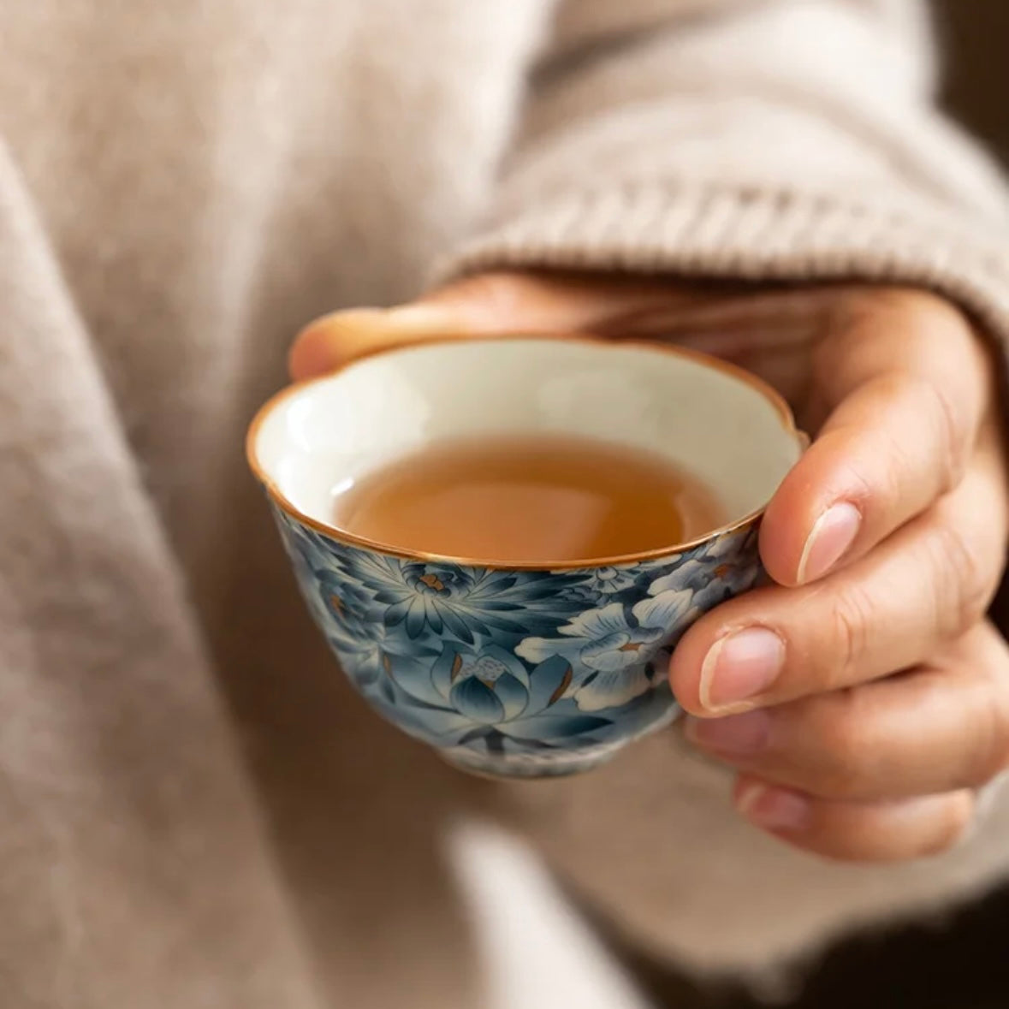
1. Along the viewing direction, how far away is the amber tea?
a) 2196 mm
b) 539 mm
c) 267 mm
d) 1088 mm
c
2. Could you estimate how far the point at x=577, y=360 is from the camera?
a) 276 mm
b) 486 mm
a
3. Guess how far the point at x=787, y=295 is from the lens.
a) 296 mm
b) 646 mm
a
4. I want to know how far the point at x=242, y=327 is from the camera.
a) 317 mm
b) 159 mm
a
5. Distance from the point at x=787, y=295 to the amber tea at x=530, y=501?
a) 31 mm
b) 135 mm
c) 65 mm
d) 281 mm
c
6. More than 190 mm between the camera and the point at x=549, y=348?
a) Yes
b) No
a
7. Estimate how far the point at x=577, y=360 lies from the point at x=242, y=327 in the physical scene.
a) 74 mm
b) 50 mm
a
